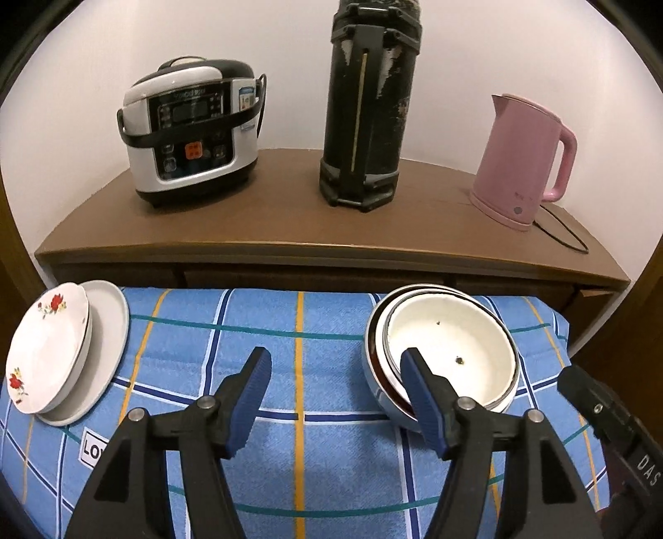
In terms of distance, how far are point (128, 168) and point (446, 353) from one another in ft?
2.659

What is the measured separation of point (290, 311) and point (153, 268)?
194 mm

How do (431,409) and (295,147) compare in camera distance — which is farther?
(295,147)

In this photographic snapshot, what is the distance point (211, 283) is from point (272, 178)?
8.04 inches

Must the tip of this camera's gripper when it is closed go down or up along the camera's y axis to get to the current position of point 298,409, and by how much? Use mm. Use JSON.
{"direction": "down", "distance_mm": 61}

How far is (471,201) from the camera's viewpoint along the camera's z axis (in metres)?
0.407

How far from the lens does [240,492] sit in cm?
12.5

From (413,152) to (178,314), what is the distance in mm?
607

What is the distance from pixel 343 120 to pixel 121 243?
30.7 cm

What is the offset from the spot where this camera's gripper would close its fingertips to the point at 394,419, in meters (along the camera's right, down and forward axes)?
(0.039, 0.052, 0.015)

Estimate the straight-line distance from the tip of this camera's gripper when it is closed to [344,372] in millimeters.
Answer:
86

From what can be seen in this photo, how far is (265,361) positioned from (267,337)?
11.6cm

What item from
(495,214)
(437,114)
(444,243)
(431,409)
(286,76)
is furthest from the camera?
(437,114)

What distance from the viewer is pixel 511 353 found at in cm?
15.7

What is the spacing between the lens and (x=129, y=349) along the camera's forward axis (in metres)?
0.189

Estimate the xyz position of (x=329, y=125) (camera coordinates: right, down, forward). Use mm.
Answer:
(-6, -202, 276)

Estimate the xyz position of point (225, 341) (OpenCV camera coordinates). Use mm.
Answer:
(-98, 50, 214)

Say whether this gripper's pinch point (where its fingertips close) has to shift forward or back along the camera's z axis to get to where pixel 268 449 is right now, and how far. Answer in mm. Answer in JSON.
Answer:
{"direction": "forward", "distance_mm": 23}

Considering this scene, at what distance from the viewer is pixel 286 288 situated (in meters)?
0.289

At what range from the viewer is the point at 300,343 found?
223mm

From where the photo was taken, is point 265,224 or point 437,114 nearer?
point 265,224

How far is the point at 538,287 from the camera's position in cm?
31.9

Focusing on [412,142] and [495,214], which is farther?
[412,142]

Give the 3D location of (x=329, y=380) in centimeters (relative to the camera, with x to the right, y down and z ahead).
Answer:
(-0.3, 7.8, 20.0)

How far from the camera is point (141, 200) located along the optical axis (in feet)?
1.059

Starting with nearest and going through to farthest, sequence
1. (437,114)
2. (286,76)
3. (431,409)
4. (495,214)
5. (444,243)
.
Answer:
(431,409) → (444,243) → (495,214) → (286,76) → (437,114)

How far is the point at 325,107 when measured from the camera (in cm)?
47.5
